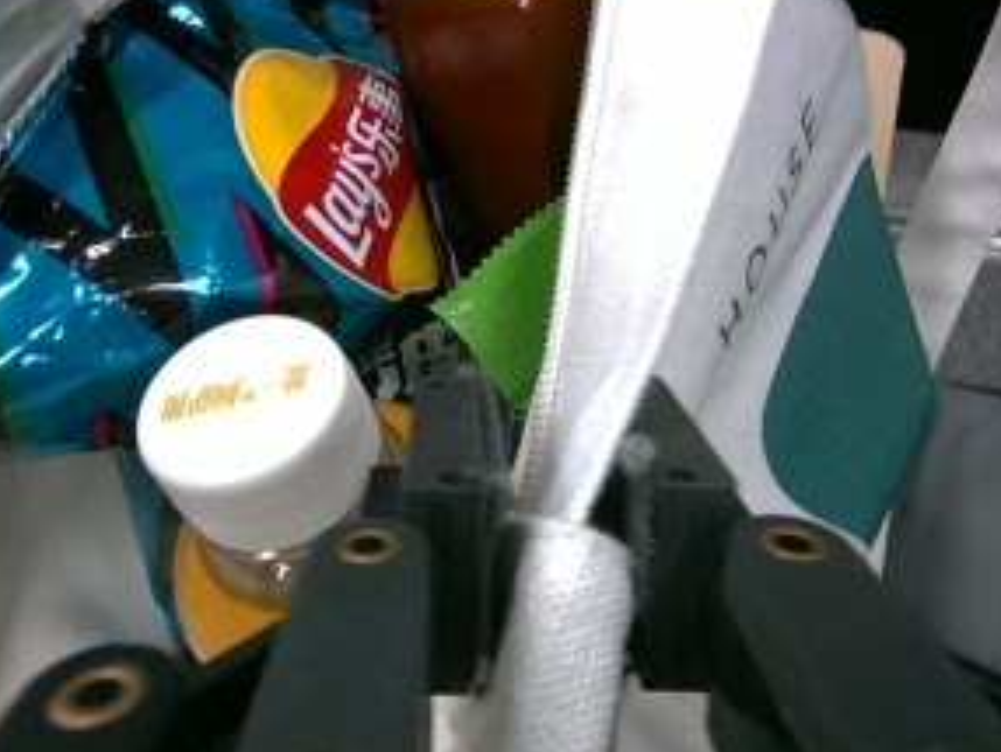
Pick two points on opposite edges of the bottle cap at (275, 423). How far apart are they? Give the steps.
Real span: about 2.8 cm
Endpoints: (169, 495), (355, 370)
Apparent span = sqrt((355 - 169)^2 + (495 - 370)^2) = 224 px
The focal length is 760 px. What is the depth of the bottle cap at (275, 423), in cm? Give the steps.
Depth = focal length * real span / apparent span = 760 * 2.8 / 224 = 9.5 cm
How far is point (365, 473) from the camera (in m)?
0.09
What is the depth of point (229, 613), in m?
0.10
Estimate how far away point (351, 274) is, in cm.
14.5
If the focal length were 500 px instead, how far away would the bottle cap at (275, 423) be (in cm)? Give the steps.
Depth = focal length * real span / apparent span = 500 * 2.8 / 224 = 6.2 cm
